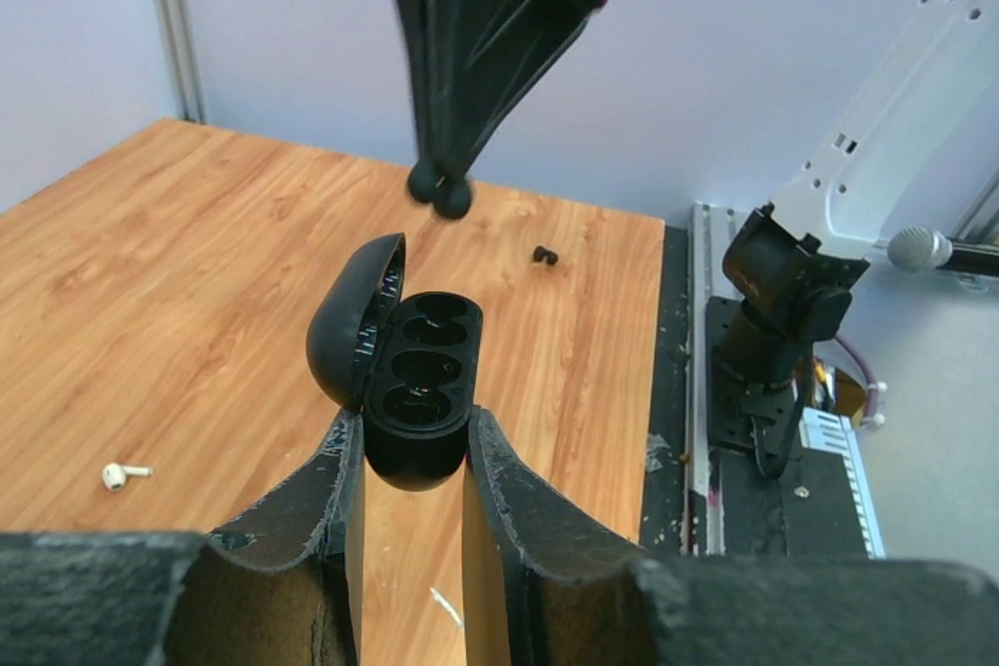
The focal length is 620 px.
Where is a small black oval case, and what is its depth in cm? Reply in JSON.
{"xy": [390, 346], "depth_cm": 14.2}
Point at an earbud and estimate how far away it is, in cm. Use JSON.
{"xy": [117, 472], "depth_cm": 42.9}
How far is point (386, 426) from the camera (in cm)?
12.6
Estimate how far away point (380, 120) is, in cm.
84.5
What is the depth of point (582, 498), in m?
0.446
